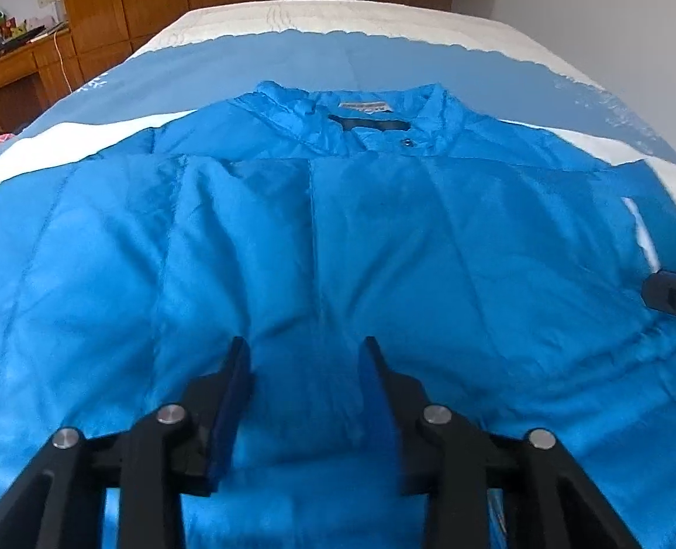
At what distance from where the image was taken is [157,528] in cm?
4.4

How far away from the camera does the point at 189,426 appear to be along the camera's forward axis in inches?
2.81

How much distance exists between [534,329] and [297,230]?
0.109 m

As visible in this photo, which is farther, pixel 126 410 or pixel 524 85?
pixel 524 85

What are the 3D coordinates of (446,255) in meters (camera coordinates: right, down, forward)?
(0.046, -0.008, 0.146)

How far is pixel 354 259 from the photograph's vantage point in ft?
0.476

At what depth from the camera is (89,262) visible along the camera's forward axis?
0.406 ft

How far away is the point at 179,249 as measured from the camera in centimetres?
13.9

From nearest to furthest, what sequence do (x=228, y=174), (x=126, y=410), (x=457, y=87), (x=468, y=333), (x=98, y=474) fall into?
1. (x=98, y=474)
2. (x=126, y=410)
3. (x=468, y=333)
4. (x=228, y=174)
5. (x=457, y=87)

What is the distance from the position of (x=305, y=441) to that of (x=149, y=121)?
30.7 cm

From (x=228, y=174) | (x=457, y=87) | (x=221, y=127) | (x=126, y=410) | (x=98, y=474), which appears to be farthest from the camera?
(x=457, y=87)

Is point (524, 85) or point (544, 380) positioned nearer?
point (544, 380)

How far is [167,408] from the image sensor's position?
75 mm

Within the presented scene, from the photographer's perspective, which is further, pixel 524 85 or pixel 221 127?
pixel 524 85

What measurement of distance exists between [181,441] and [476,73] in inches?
21.17

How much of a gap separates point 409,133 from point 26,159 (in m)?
0.362

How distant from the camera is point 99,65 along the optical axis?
57.03 inches

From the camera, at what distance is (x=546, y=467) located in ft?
0.198

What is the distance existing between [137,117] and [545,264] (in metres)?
0.355

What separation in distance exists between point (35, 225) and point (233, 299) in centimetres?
11.5

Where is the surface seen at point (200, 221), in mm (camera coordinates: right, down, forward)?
(-61, -23, 149)

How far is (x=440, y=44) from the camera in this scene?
0.510 metres

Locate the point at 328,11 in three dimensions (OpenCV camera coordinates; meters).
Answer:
(-0.007, -0.595, 0.648)
